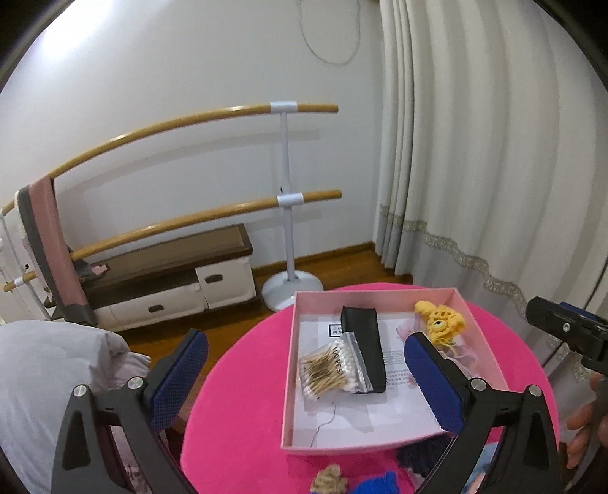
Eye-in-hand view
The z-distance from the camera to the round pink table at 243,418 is 28.0 cm.
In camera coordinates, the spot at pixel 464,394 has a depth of 6.2 cm.
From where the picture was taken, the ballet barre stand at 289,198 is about 113.4 cm away.
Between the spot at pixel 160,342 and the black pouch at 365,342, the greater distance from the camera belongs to the spot at pixel 160,342.
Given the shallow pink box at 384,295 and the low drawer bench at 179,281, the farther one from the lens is the low drawer bench.
